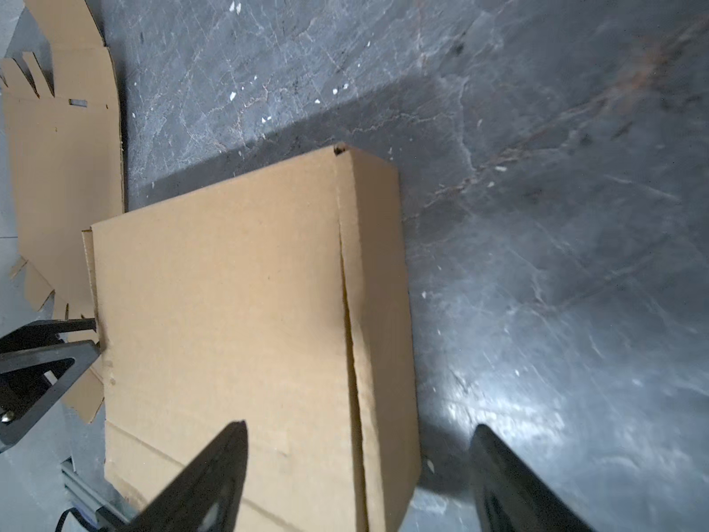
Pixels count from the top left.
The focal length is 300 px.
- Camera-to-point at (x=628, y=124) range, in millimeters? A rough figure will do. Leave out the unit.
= 109
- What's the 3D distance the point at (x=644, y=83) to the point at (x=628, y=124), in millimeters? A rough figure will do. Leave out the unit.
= 13
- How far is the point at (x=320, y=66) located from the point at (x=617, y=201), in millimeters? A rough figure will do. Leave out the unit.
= 163
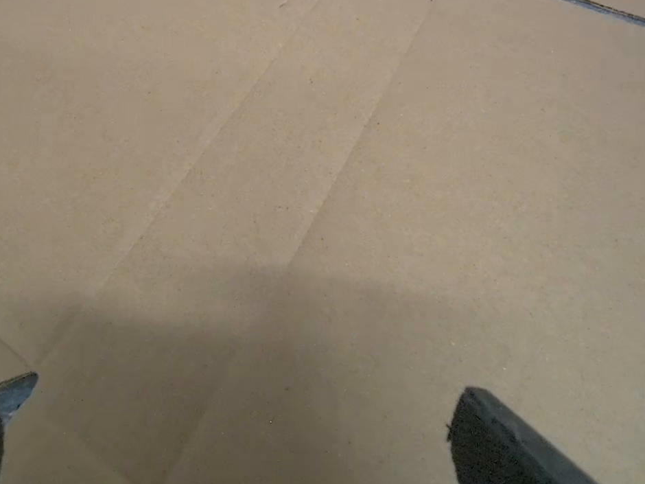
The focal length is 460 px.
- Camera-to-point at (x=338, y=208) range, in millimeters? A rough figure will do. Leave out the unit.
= 182
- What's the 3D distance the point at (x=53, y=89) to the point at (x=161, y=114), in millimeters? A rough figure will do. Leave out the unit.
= 54
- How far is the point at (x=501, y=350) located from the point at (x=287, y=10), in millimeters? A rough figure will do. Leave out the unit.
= 168
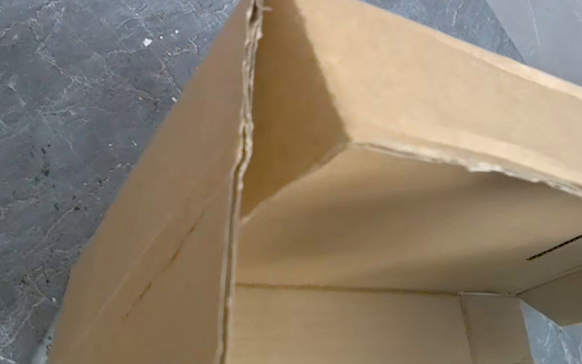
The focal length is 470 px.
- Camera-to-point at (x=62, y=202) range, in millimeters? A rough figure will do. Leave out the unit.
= 210
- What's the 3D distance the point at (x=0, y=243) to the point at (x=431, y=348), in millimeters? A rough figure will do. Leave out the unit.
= 250
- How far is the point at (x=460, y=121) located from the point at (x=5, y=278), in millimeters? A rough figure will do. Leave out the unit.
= 178
